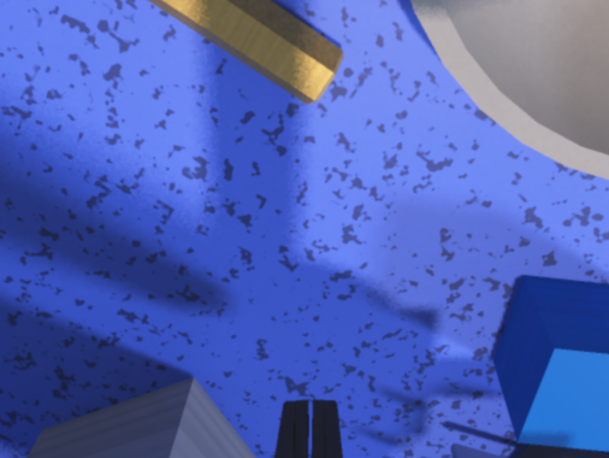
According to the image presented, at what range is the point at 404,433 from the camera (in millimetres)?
136

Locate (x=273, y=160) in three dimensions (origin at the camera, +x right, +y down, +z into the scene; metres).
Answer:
(-0.005, -0.012, 0.105)

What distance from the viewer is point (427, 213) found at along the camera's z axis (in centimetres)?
10.8

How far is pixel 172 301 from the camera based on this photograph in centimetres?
12.1

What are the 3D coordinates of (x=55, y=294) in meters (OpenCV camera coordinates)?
(-0.049, 0.013, 0.122)

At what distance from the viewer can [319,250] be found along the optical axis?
0.113m

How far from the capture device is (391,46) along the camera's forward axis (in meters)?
0.094

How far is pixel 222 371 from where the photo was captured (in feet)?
0.425

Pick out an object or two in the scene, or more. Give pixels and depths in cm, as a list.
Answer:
- block (580,364): 9.6 cm

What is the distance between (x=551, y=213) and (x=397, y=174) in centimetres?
2.9

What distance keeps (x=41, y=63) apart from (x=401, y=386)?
0.091 metres

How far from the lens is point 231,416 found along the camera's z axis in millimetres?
136

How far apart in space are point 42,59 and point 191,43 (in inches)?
0.94

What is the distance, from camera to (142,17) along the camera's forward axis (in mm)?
95
